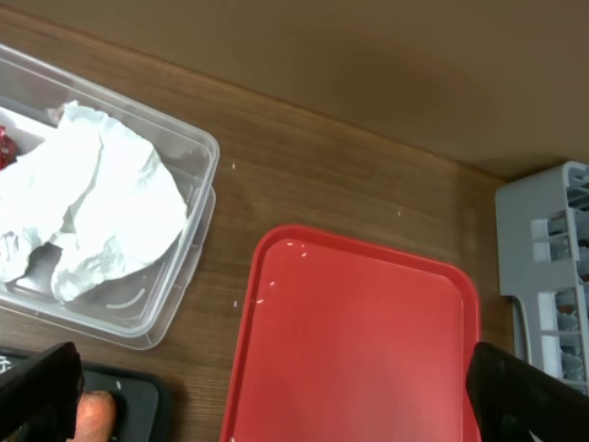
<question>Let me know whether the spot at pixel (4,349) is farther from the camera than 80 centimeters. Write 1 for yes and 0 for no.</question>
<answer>0</answer>
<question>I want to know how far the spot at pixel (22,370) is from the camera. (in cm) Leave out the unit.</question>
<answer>7.3</answer>
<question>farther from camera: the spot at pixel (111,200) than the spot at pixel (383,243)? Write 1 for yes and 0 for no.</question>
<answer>0</answer>
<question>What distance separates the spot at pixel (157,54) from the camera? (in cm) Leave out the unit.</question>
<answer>46.9</answer>
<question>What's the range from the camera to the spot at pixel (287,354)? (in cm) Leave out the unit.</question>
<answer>42.5</answer>
